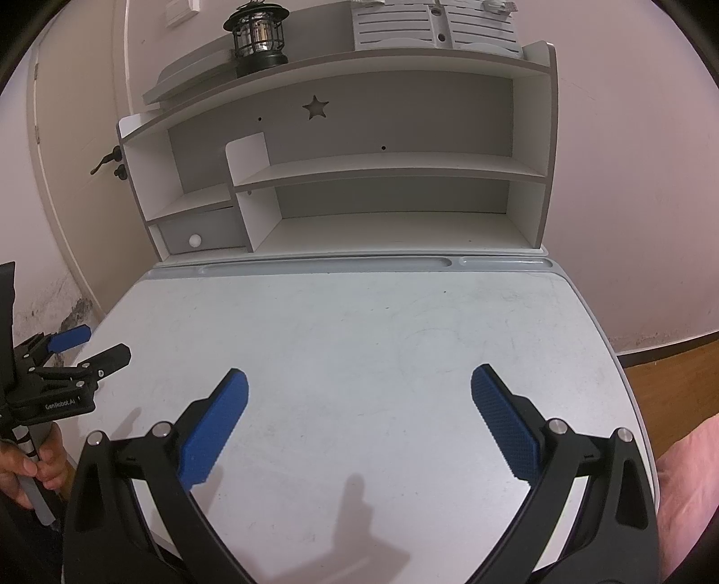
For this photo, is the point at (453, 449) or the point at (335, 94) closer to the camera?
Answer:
the point at (453, 449)
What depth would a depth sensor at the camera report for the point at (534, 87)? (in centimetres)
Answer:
around 27.0 cm
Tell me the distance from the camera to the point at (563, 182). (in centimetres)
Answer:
around 45.1 cm
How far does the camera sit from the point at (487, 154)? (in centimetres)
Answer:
around 42.7 cm
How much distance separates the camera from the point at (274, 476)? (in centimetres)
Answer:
around 17.0 cm
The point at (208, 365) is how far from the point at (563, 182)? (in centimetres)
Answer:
around 72.0 cm
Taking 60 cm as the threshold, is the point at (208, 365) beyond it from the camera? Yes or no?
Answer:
no
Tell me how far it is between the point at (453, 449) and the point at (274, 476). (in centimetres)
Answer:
around 13.7 cm
